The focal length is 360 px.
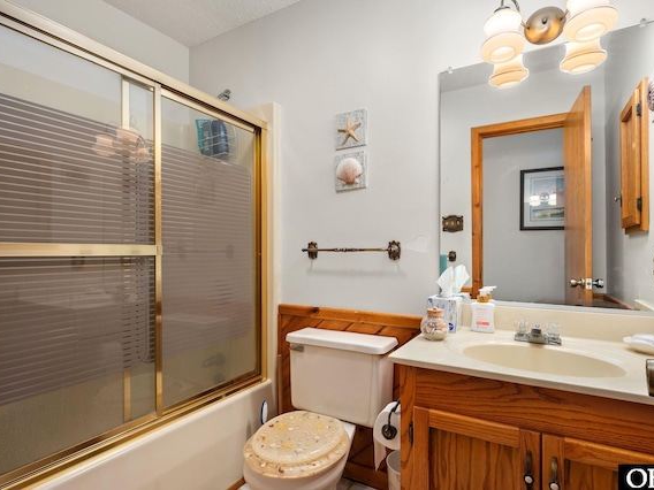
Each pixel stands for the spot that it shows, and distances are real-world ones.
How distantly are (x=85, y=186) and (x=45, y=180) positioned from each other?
0.12 metres

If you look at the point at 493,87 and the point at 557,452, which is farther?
the point at 493,87

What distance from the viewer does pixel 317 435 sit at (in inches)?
56.2

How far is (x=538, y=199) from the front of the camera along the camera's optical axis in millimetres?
1457

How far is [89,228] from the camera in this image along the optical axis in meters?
1.31

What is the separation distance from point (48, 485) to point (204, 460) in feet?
2.00

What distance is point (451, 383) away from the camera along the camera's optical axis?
109cm

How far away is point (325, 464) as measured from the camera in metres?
1.27

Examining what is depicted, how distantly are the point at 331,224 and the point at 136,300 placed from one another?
956 millimetres

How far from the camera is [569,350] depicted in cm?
118

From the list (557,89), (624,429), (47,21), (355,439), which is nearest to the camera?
(624,429)

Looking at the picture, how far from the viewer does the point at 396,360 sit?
1.15m

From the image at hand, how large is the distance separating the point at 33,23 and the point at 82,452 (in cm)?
142

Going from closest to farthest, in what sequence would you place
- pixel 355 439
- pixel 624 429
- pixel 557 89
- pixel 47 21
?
pixel 624 429, pixel 47 21, pixel 557 89, pixel 355 439

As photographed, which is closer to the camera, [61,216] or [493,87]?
[61,216]

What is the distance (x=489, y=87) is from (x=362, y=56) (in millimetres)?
651

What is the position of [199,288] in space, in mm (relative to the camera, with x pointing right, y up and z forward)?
(-596, -203, 1701)

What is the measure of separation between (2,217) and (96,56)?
64 cm

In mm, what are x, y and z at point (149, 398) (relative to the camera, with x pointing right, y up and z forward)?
(-727, -630, 1488)

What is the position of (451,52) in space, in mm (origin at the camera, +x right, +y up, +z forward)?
(549, 845, 1555)

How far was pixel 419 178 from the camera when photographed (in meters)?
1.64

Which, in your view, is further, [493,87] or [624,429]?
[493,87]

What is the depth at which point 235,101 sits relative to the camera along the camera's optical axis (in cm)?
225
